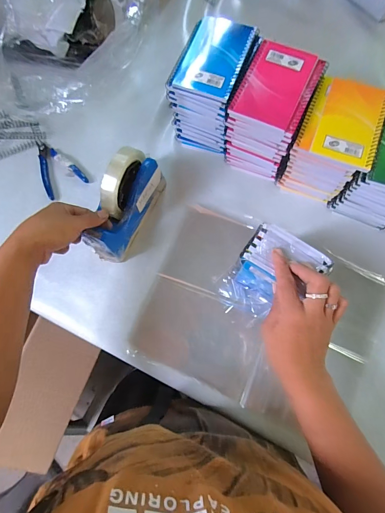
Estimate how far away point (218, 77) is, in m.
0.436
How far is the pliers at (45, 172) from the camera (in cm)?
52.2
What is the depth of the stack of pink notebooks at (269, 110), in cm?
46.9
